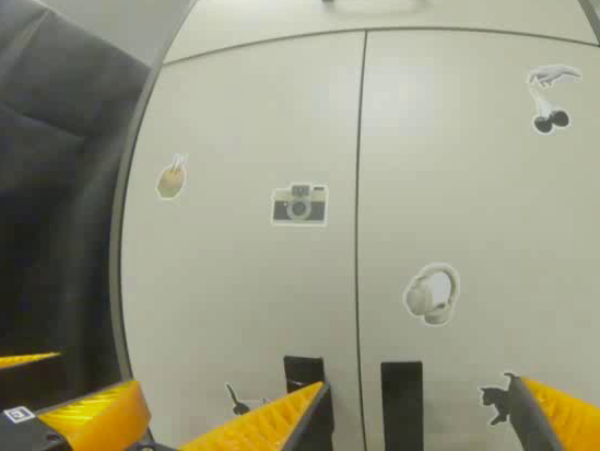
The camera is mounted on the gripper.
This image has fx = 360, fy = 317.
Point (184, 69) — depth? Answer in a sentence.
The camera sees point (184, 69) at a depth of 36.9 centimetres.
What's the distance to the pale double-door shoe cabinet at pixel (329, 276) from the camera position? Answer in a sentence.
From the lens, the pale double-door shoe cabinet at pixel (329, 276) is about 26.7 centimetres away.
Guess how far point (435, 317) is from the lens. Answer in a sentence.
From the viewpoint of this photo, point (435, 317) is 23.8 centimetres away.
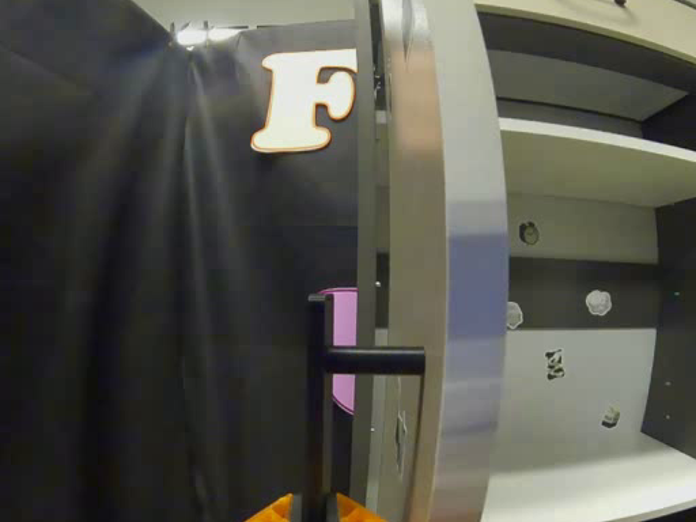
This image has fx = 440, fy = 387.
The shoe cabinet at pixel (601, 166) — depth? Answer in a sentence.
The camera sees the shoe cabinet at pixel (601, 166) at a depth of 43.0 centimetres.
What's the distance to point (42, 137) from the camera position? Answer in a sentence.
From the lens, point (42, 137) is about 48.9 centimetres away.
Guess how far point (650, 318) is from the lens. Answer in a sentence.
From the viewpoint of this photo, point (650, 318) is 59.6 centimetres away.
